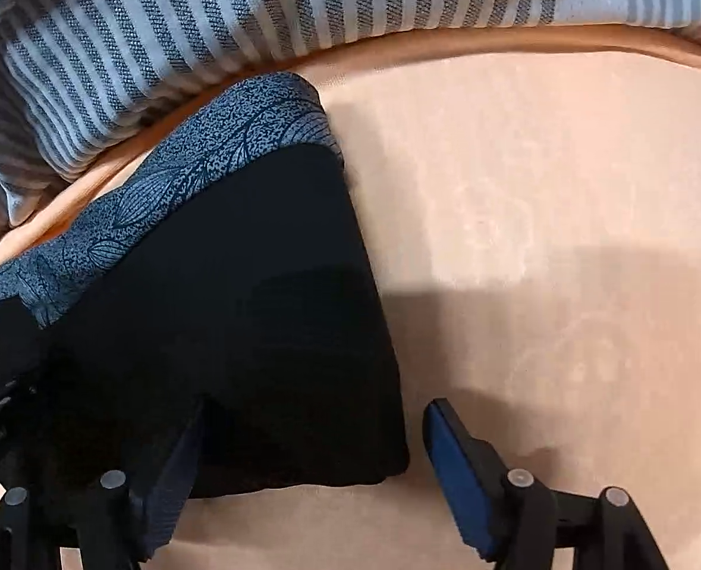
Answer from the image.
> Can you tell me whether pixel 482,34 or pixel 474,569 is closer to the camera?
pixel 474,569
> Can you tell if pixel 505,333 is more than 7 centimetres away from the camera? Reply YES or NO.
YES
> depth of pixel 203,538
(in cm)
13.9 centimetres
> what depth is pixel 285,426 at
(in cm)
11.2 centimetres
> Which is the far one, pixel 517,221 or pixel 425,57?
pixel 425,57
> Calculate the distance from pixel 517,221 to pixel 285,426. (in cm)
11.1 centimetres
